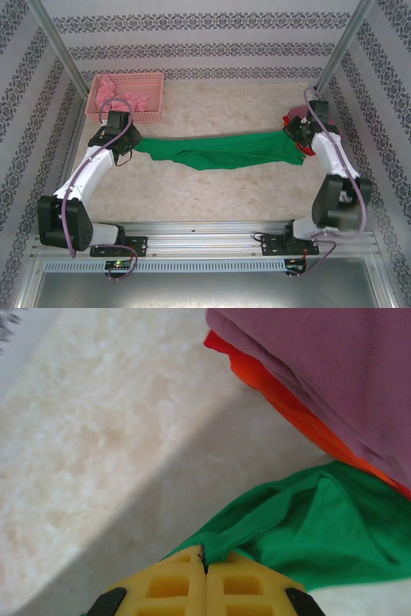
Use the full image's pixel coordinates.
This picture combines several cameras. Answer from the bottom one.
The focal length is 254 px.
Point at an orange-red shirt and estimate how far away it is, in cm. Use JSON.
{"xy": [302, 419], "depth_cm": 18.3}
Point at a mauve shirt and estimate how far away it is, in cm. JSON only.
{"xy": [334, 372], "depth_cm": 12.7}
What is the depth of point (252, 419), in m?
0.227
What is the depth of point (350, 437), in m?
0.139
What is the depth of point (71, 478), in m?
0.346
